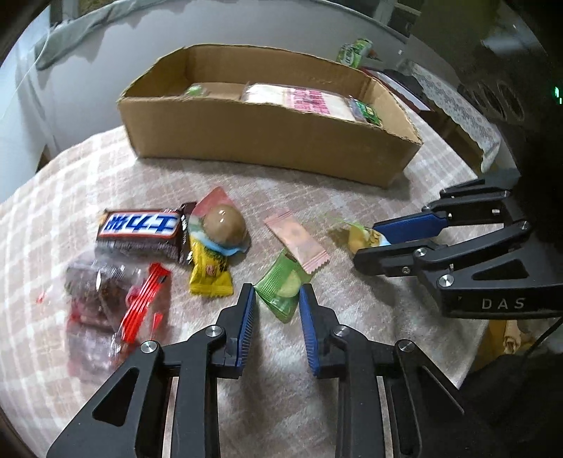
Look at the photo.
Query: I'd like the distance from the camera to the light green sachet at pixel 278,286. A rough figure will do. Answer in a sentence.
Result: From the lens, the light green sachet at pixel 278,286 is about 12 centimeters away.
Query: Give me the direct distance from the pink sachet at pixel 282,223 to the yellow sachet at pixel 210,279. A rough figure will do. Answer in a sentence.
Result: The pink sachet at pixel 282,223 and the yellow sachet at pixel 210,279 sit about 6 centimeters from each other.
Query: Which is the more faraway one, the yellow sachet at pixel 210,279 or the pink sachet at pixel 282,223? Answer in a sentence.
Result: Given the yellow sachet at pixel 210,279 and the pink sachet at pixel 282,223, the farther one from the lens is the pink sachet.
